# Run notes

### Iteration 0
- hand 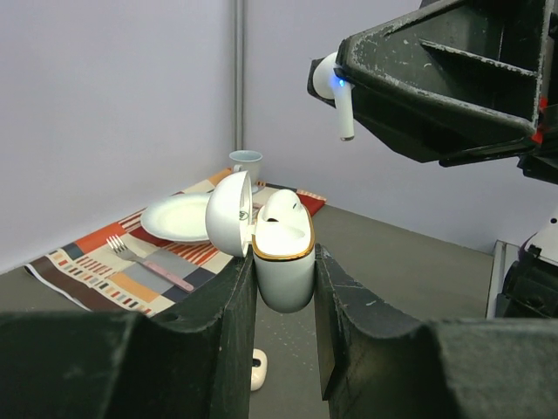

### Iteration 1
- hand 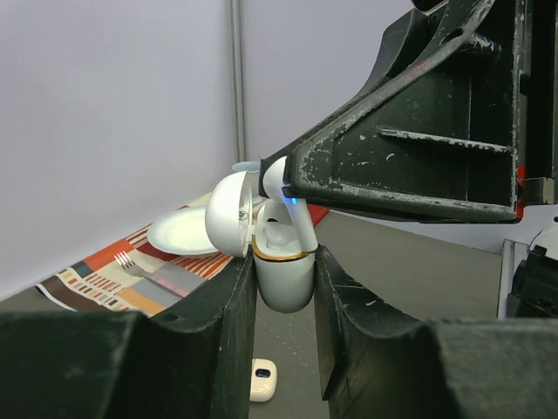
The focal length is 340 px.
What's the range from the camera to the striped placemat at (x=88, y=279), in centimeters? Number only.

61.2

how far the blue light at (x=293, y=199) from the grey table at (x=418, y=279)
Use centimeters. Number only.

58.6

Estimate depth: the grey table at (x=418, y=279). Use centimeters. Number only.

62.1

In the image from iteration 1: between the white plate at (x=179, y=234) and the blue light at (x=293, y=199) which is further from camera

white plate

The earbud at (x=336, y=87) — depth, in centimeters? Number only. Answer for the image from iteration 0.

12.0

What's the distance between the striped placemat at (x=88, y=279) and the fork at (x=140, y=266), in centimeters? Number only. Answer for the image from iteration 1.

9.0

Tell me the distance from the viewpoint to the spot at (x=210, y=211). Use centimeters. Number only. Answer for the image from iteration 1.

11.7

